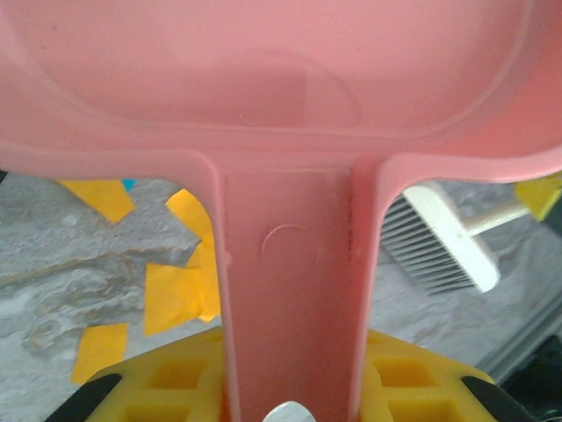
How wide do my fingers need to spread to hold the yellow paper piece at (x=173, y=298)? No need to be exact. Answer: Around 2 in
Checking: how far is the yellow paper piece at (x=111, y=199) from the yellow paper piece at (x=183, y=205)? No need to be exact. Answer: Around 3 in
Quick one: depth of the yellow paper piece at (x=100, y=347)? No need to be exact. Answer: Around 12 in
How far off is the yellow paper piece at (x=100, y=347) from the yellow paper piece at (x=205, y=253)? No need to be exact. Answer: Around 5 in
